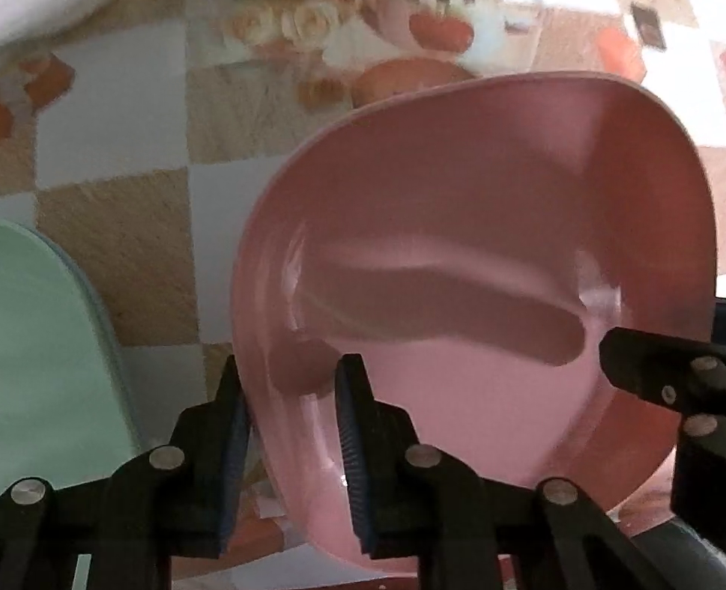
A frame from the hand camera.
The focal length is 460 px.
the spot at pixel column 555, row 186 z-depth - 14.2 centimeters
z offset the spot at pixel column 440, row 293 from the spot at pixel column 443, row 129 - 2.5 centimeters
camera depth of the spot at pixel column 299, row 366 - 13.4 centimeters
